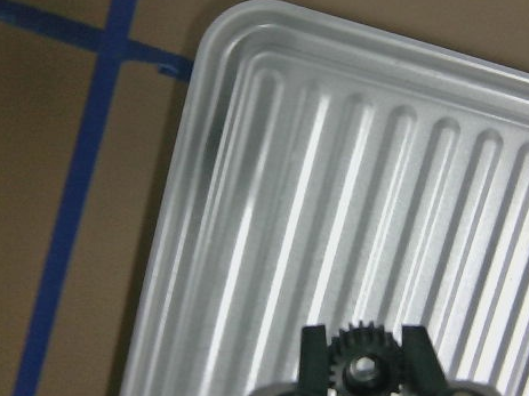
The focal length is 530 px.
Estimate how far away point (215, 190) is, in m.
0.226
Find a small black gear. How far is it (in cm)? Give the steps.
Position in the image: (366, 358)
Endpoints: (330, 367), (402, 362)
Size in pixels = √((402 − 330)² + (367 − 362)²) = 72 px
True size ≈ 1.9 cm
Depth = focal length × true size ÷ size in pixels = 530 × 1.9 ÷ 72 = 14.0 cm
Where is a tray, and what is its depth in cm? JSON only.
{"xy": [366, 175], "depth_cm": 23.1}
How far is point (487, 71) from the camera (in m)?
0.226
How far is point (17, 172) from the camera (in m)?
0.221
